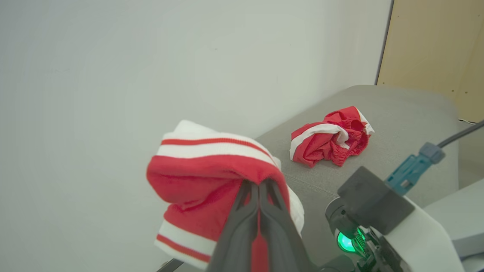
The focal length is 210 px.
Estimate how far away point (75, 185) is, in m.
0.374
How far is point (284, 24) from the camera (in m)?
0.672
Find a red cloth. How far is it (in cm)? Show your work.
Location: (332, 140)
Opposite edges: (321, 121), (342, 165)
Span in the image = √((342 − 321)² + (165 − 121)²) = 49 px
Actual span ≈ 11.2 cm
Depth = focal length × actual span / span in the image = 210 × 11.2 / 49 = 48.0 cm
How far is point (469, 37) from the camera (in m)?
1.320
